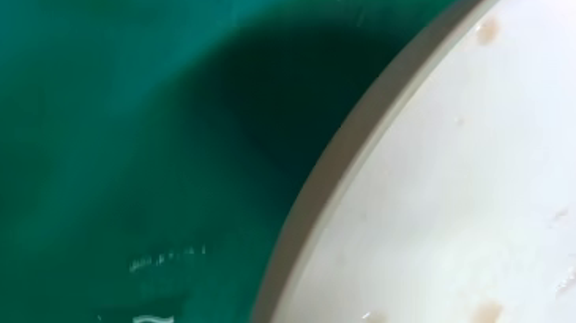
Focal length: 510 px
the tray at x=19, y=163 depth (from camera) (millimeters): 179
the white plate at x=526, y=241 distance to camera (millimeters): 112
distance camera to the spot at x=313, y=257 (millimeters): 94
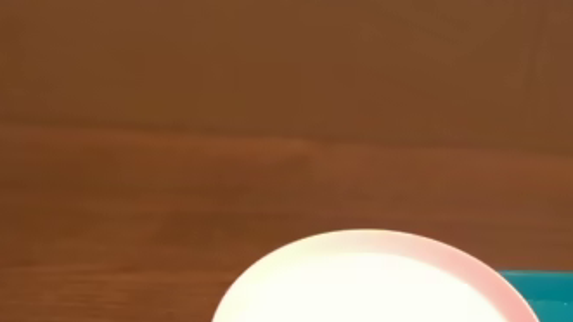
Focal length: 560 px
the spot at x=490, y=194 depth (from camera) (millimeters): 504
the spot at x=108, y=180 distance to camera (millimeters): 535
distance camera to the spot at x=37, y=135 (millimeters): 630
